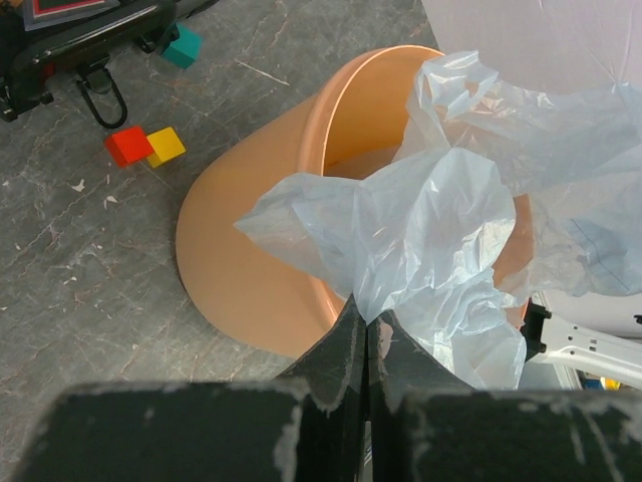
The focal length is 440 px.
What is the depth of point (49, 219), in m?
0.339
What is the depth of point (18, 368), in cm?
31.8
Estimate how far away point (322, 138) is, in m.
0.230
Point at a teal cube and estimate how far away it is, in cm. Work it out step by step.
Location: (181, 52)
Endpoints: (175, 63), (192, 31)
Span in the image = √((192 − 175)² + (63 − 31)²) = 36 px
Actual span ≈ 3.4 cm
Depth = focal length × actual span / span in the image = 440 × 3.4 / 36 = 41.6 cm
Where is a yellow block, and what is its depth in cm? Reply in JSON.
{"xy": [164, 140], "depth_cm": 38.2}
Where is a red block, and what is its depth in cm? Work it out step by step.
Location: (127, 145)
Endpoints: (111, 155), (146, 137)
Span in the image = √((146 − 111)² + (155 − 137)²) = 39 px
Actual span ≈ 3.3 cm
Depth = focal length × actual span / span in the image = 440 × 3.3 / 39 = 37.2 cm
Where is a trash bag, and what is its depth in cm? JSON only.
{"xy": [618, 168], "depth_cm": 23.3}
